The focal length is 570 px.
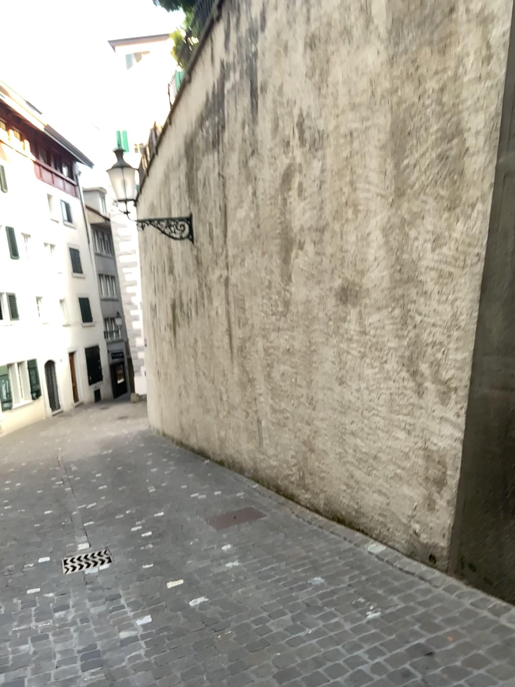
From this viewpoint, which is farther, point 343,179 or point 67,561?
point 67,561

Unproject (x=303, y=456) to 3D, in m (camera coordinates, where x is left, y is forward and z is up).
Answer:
(-0.40, 4.95, -1.04)

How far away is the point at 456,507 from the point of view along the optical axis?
286cm

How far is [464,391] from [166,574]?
7.75 feet

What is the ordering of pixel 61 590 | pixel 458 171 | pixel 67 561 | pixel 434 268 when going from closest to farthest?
pixel 458 171, pixel 434 268, pixel 61 590, pixel 67 561

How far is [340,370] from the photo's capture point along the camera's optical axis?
4113 millimetres

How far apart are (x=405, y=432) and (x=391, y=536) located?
71 centimetres

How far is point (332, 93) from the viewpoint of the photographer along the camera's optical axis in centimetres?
397

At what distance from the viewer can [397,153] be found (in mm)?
3244

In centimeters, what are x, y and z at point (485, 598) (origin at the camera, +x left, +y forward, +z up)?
(-109, 273, -125)

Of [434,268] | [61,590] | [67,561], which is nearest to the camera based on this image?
[434,268]

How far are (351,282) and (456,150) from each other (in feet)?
4.12

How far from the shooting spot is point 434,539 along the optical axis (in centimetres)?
310

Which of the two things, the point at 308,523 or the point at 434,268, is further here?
the point at 308,523

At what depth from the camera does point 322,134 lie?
416 centimetres

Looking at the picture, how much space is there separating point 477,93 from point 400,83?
68 centimetres

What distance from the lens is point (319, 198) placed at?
427cm

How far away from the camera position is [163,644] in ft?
9.55

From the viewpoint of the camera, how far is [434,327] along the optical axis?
302 centimetres

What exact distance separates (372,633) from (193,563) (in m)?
1.70

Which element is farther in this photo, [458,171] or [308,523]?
[308,523]

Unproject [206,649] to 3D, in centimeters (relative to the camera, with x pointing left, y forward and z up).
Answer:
(24, 279, -152)

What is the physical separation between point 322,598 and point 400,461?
35.5 inches
